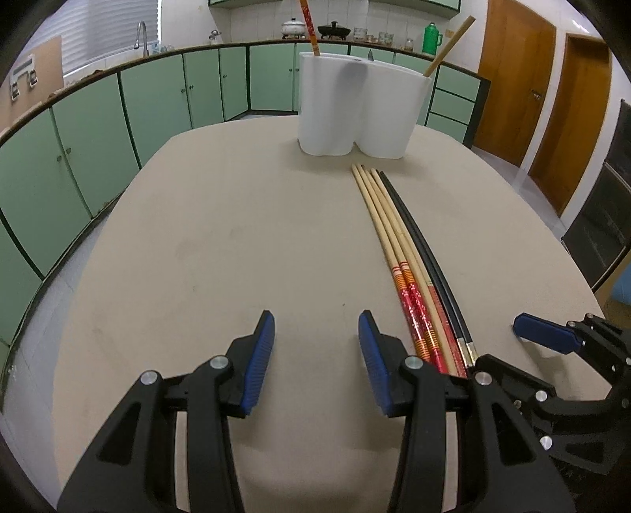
what depth is the spot at (206, 393) at
No need to be exact. Reply in plain English.
Measured from the camera, the spot at (206, 393) is 6 cm away.

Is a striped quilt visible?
No.

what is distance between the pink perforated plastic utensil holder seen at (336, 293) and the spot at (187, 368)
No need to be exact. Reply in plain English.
I don't see any pink perforated plastic utensil holder in this image.

Distance of the spot at (317, 99) from the lens? No need to be exact. Reply in plain English.
From the viewpoint of this photo, the spot at (317, 99) is 21 cm away.

Do you see a white holder anywhere?
Yes.

